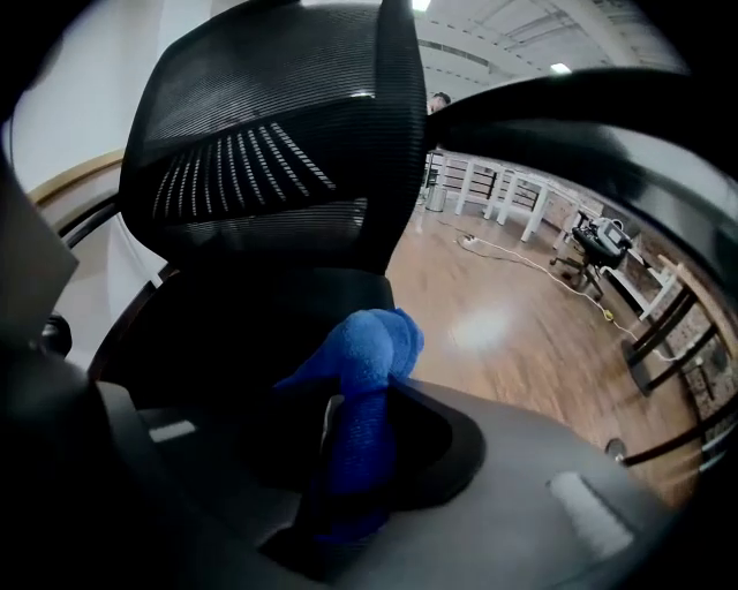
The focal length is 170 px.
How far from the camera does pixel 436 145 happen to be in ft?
0.400

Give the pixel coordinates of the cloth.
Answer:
[370,353]

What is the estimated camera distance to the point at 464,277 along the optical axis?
3.491 feet

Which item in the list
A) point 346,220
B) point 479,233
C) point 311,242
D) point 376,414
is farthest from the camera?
point 479,233

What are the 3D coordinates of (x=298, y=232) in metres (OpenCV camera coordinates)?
(-0.092, -0.082, 0.222)

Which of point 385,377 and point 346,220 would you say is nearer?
point 385,377

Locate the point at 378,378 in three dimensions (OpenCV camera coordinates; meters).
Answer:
(0.007, 0.048, 0.091)

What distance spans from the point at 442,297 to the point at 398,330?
883mm

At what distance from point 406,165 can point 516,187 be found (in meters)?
2.743

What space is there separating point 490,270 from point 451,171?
228.3 cm

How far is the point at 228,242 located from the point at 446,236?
167.0cm

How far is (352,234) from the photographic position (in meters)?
0.217

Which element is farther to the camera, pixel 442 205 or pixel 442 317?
pixel 442 205

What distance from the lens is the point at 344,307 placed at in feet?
0.750

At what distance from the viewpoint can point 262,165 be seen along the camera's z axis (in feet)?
0.516

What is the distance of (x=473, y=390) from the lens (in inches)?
21.54

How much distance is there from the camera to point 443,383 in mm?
575

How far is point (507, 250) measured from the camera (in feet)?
4.649
